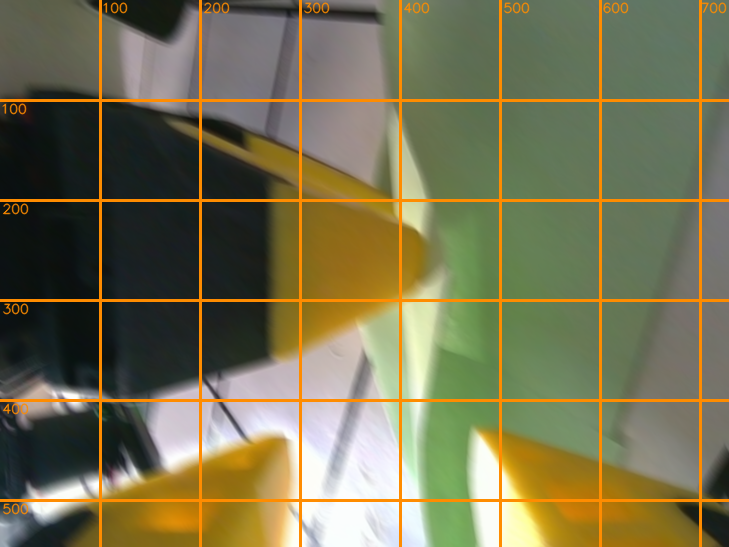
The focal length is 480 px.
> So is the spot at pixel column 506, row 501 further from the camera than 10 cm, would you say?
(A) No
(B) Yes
A
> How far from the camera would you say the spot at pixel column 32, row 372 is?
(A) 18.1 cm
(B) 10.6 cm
B
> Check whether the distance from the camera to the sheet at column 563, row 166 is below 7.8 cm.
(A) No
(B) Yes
A
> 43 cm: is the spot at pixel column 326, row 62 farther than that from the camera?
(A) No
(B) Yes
A
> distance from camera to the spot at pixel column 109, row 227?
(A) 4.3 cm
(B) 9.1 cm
B
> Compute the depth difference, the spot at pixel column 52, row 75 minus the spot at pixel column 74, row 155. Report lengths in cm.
2.1 cm
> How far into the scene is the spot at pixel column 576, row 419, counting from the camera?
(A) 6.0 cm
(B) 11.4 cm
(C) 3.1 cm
B
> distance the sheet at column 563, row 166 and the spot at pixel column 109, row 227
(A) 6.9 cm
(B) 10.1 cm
B
